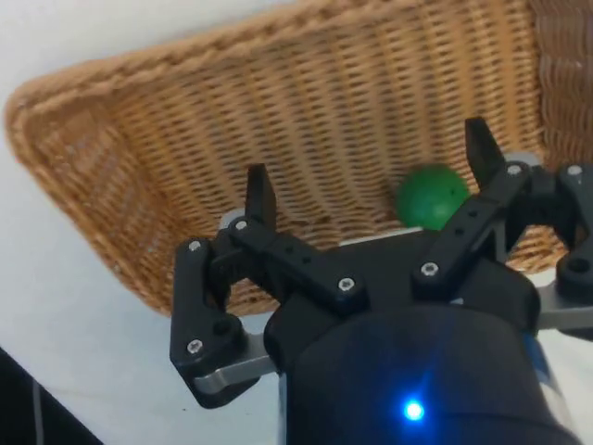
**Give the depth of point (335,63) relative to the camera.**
30.5 cm

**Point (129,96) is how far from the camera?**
32.3 cm

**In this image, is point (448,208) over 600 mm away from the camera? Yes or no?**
No

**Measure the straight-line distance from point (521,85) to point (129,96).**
21.8 cm

